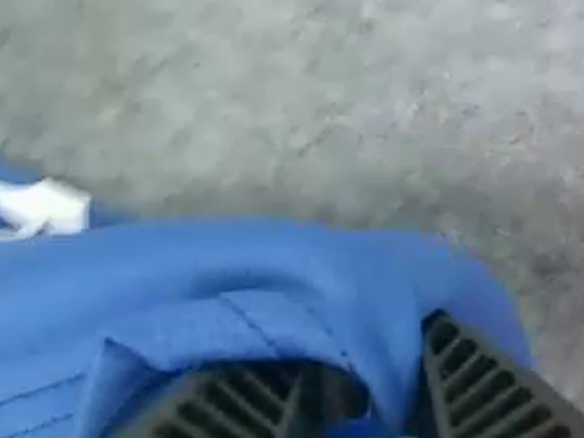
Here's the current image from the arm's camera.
[INFO] Euclidean the surface at (221,306)–the surface at (245,60): 183 mm
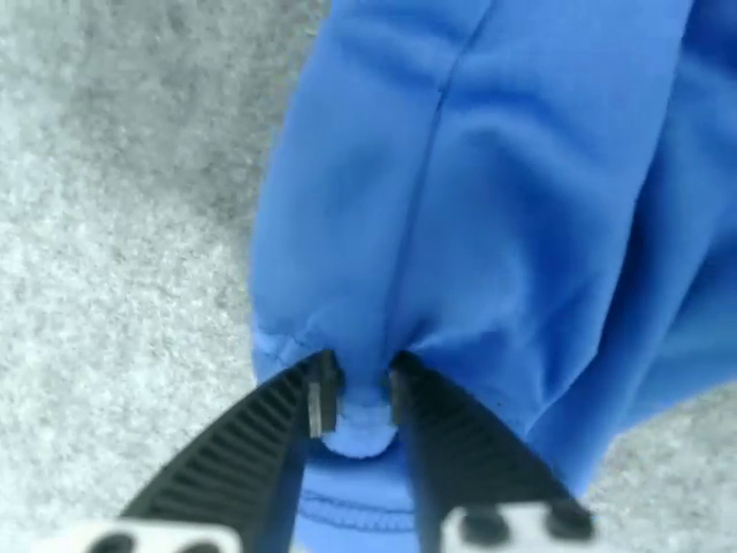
[INFO] Euclidean the surface at (631,475)–the surface at (45,521): 218 mm
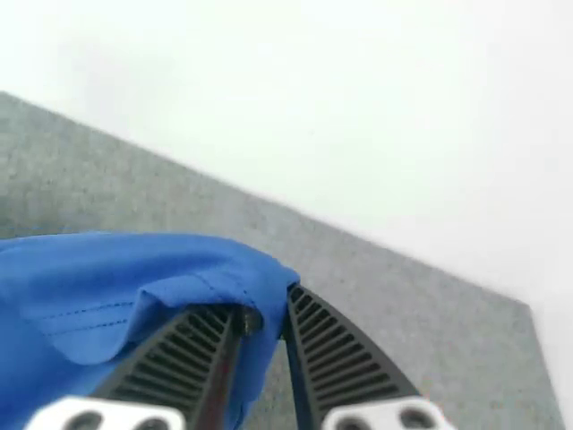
[INFO] Euclidean the surface at (245,219)–the surface at (330,248): 111 mm
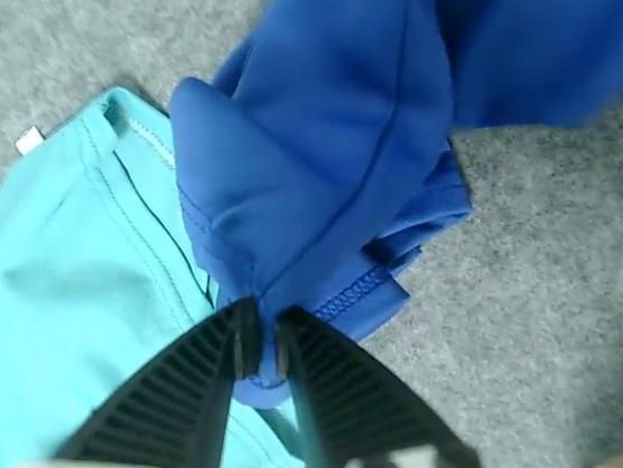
[INFO] Euclidean the surface at (132,47)–the surface at (191,314): 108 mm
